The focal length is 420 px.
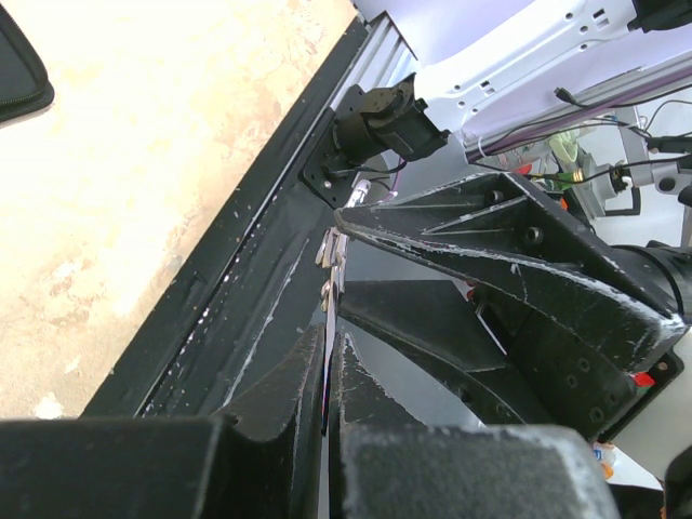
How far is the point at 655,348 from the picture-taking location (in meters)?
0.128

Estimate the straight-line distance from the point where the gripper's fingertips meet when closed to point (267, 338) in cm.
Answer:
30.2

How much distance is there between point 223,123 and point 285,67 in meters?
0.138

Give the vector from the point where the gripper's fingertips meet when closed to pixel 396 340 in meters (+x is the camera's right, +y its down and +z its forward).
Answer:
(0.028, 0.011, 0.045)

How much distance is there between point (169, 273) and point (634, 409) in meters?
0.359

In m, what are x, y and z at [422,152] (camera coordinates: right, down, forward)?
(0.082, -0.130, 0.497)

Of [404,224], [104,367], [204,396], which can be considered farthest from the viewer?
[104,367]

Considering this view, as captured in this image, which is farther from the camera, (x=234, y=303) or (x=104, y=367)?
(x=234, y=303)

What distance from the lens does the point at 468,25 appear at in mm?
673

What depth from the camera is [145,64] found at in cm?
39.6

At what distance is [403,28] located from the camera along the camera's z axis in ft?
2.346

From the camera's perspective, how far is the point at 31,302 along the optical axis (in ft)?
1.002

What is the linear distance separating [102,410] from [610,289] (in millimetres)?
356

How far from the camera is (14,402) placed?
29.0cm

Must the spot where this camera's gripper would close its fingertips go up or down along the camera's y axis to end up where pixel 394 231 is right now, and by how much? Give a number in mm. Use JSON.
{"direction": "up", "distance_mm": 37}

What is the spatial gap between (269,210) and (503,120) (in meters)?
0.512

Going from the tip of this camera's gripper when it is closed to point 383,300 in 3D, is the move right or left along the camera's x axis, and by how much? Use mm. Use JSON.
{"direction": "right", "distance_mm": 23}

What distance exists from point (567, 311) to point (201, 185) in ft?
1.207

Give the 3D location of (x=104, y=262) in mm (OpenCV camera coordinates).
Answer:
(-205, -1, 345)

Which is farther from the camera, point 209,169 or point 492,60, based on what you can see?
point 209,169

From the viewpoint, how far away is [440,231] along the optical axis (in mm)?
172

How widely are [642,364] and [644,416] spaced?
0.028 metres

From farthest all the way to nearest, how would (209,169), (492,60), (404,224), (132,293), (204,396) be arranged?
1. (209,169)
2. (492,60)
3. (132,293)
4. (404,224)
5. (204,396)

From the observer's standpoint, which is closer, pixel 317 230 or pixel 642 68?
pixel 317 230

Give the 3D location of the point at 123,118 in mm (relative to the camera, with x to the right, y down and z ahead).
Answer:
(-206, -130, 374)

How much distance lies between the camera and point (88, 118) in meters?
0.352

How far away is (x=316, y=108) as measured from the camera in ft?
1.834
